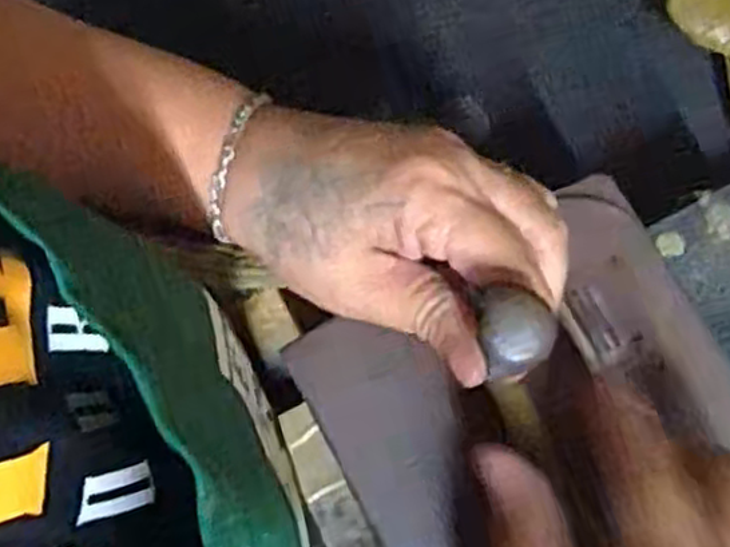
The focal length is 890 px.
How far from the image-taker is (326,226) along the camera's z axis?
10.04 inches

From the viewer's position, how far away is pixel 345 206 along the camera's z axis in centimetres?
25.2

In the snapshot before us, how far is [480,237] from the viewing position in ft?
0.819

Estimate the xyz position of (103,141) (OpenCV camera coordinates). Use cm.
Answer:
(-7.7, -4.0, 26.2)

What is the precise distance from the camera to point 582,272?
0.309m

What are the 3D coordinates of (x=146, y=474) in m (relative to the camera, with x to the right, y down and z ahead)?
(-0.049, 0.044, 0.212)

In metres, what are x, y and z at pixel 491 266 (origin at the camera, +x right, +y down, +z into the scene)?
(0.036, -0.003, 0.250)

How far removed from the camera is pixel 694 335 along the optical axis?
1.058 ft

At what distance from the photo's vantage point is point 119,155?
26.4 centimetres

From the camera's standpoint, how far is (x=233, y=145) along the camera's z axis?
0.879 ft

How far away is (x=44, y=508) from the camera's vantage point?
0.604 feet

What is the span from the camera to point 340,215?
0.830ft

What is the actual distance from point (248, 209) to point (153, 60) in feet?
0.185
